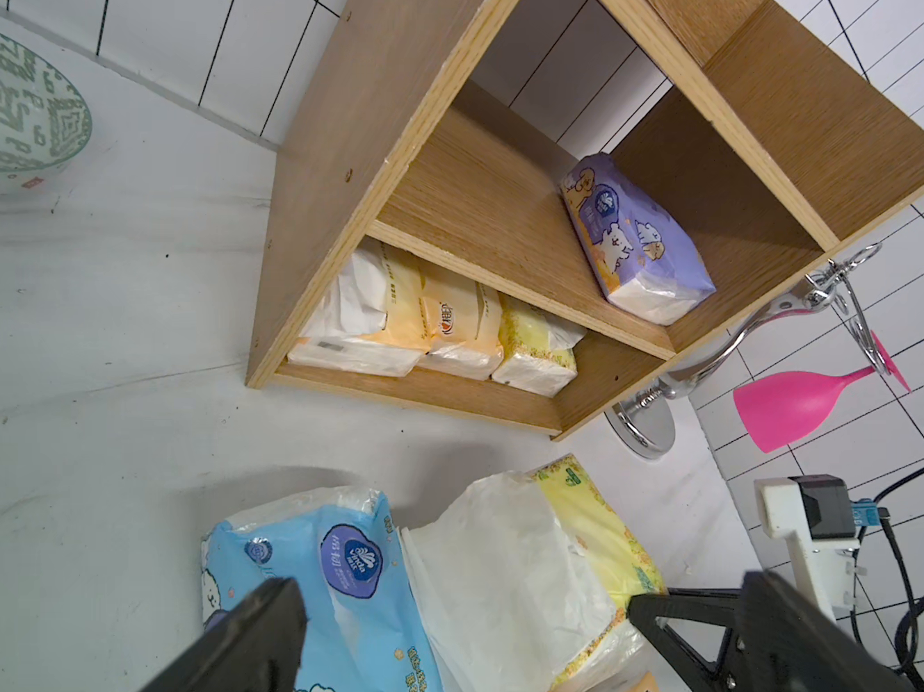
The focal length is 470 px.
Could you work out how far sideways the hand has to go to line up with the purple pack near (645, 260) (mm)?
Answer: 109 mm to the right, roughly.
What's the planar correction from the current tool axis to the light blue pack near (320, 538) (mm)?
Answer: Move 110 mm to the left and 140 mm down.
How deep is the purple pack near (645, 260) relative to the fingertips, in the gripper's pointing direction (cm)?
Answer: Approximately 28.9 cm.
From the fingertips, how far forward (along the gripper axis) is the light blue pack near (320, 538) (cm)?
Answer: Something like 13.1 cm.
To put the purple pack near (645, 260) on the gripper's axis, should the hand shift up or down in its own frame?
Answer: In the gripper's frame, the vertical direction toward the purple pack near (645, 260) is down.
